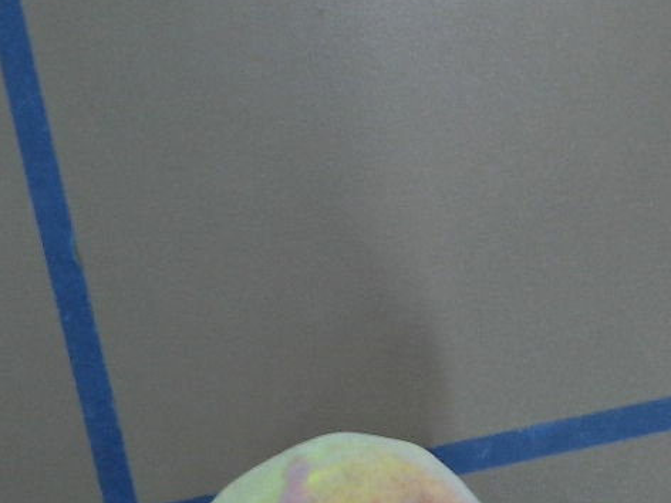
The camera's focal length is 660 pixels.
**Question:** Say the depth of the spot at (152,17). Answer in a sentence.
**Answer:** The depth of the spot at (152,17) is 7.7 inches.

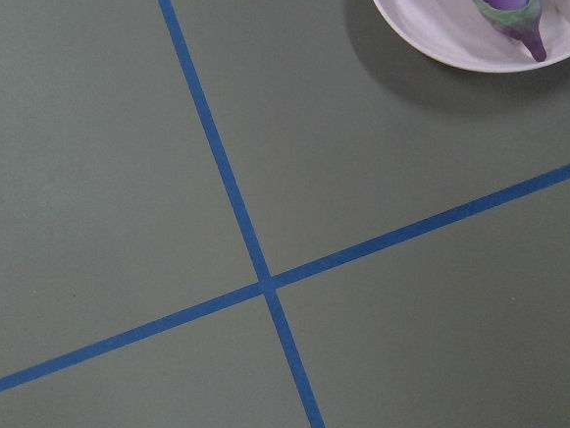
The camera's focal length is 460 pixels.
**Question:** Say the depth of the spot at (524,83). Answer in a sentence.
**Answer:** The depth of the spot at (524,83) is 13.8 inches.

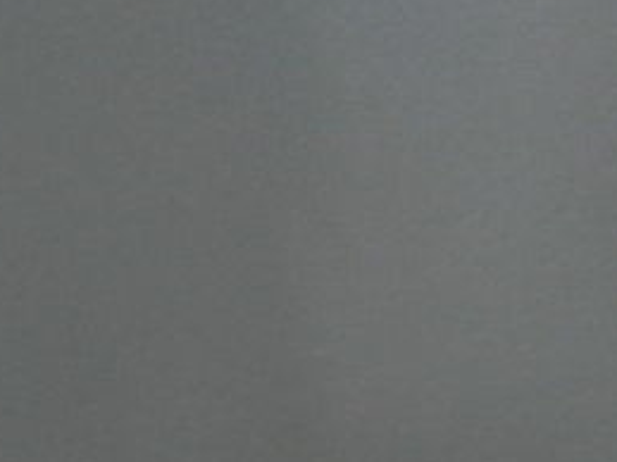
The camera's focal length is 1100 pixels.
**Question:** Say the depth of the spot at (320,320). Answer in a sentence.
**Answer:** The depth of the spot at (320,320) is 12.9 inches.

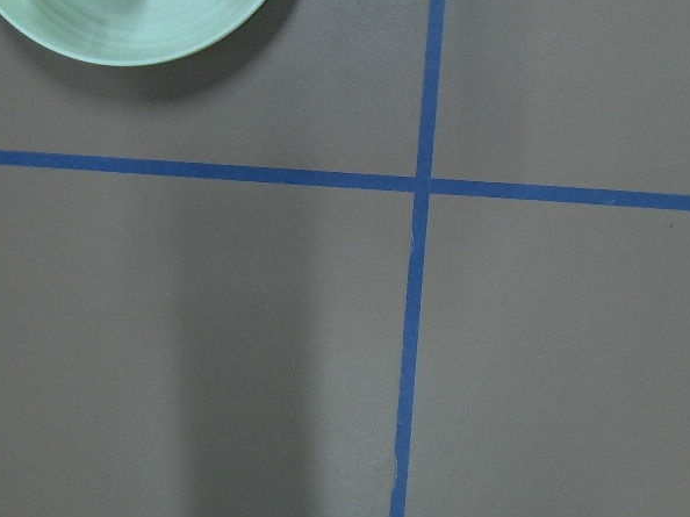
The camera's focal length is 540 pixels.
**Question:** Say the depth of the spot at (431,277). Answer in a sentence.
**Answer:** The depth of the spot at (431,277) is 14.2 inches.

